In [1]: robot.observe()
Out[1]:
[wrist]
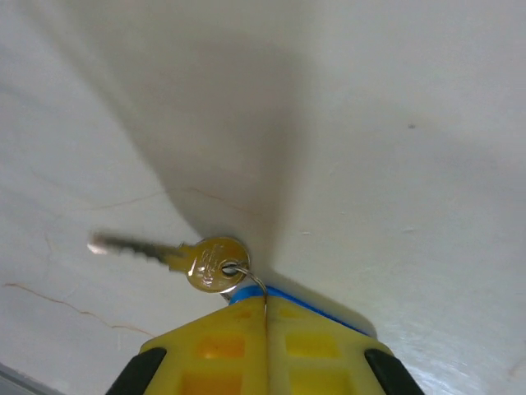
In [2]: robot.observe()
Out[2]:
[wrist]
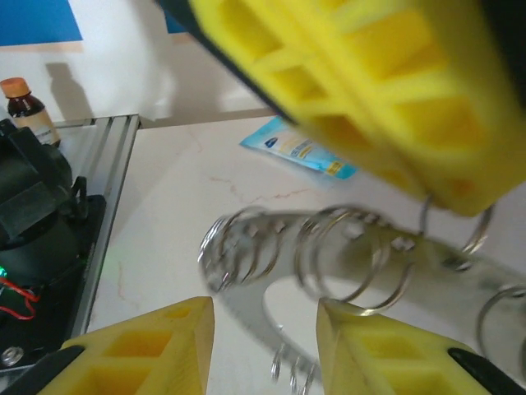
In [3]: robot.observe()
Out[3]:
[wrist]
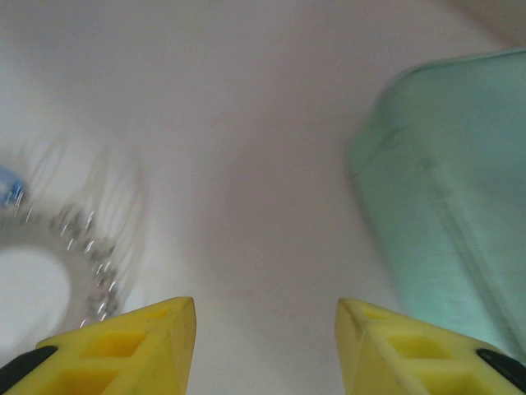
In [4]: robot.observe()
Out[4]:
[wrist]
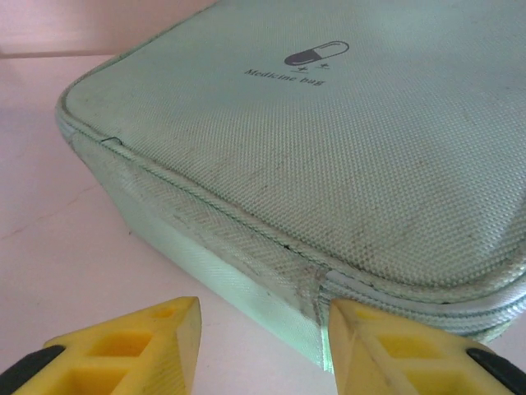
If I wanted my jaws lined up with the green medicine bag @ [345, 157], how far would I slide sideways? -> right by 3.0 centimeters
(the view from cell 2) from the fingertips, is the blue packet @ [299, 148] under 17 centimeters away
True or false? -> false
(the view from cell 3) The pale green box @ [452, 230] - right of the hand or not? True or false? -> true
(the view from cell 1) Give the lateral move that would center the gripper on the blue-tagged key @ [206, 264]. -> left by 1.7 centimeters
